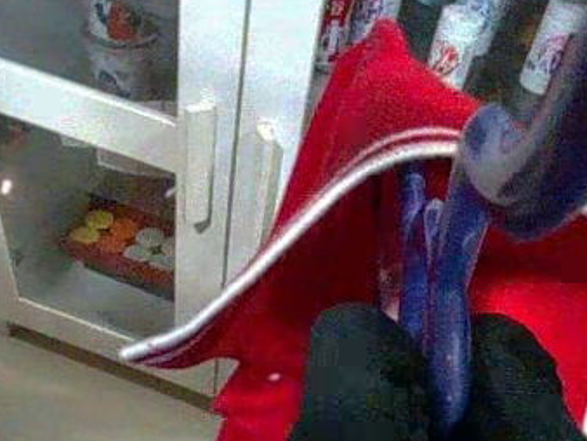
the surface at [59, 285] z distance from camera (centimeters) = 110.4
the surface at [341, 398]-to-surface at [355, 176] depth gap (centimeters) = 5.0
distance from camera to the surface at [468, 65] (centimeters) = 70.9
the surface at [118, 78] camera range (centimeters) = 81.4
how much farther the surface at [0, 330] is than the surface at [322, 320] (centimeters) = 105.2
Distance (the surface at [0, 330], the surface at [118, 78]) (centimeters) = 52.9
line length the surface at [322, 320] to the surface at [468, 65] (centimeters) = 67.1
